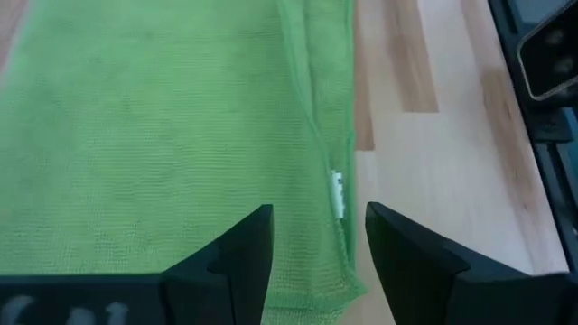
If we only count the gripper's forward direction, how far is the white label at pixel (337, 191) from the fingertips? (Unit: centimetres) Leave out the unit. Answer: 5.1
Is the tool tip left of the white label at pixel (337, 191)? (Y/N) Answer: Y.
